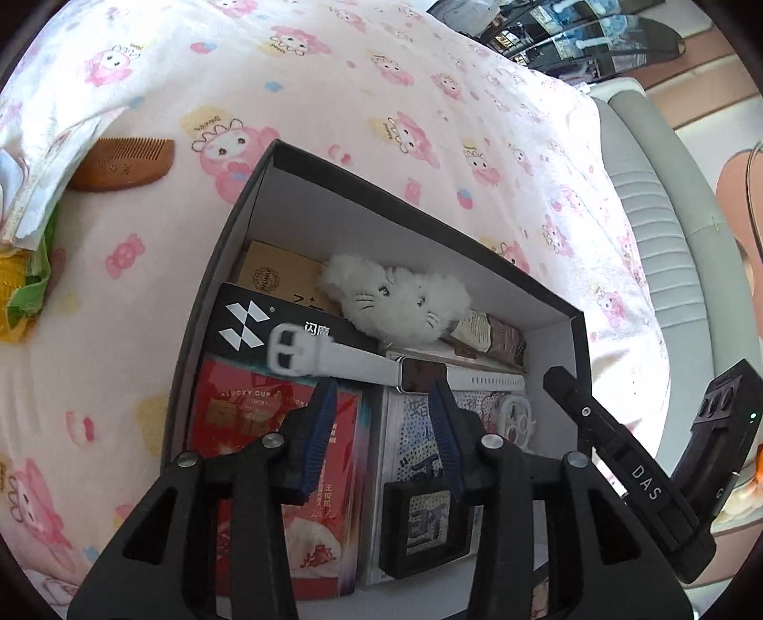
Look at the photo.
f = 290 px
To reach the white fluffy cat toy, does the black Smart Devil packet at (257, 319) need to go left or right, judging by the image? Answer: right
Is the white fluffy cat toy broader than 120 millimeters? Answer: no
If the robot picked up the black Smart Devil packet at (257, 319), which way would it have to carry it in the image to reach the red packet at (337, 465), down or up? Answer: down
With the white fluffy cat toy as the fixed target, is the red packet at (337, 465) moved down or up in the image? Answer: up
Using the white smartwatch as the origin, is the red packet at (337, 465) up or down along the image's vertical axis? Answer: down
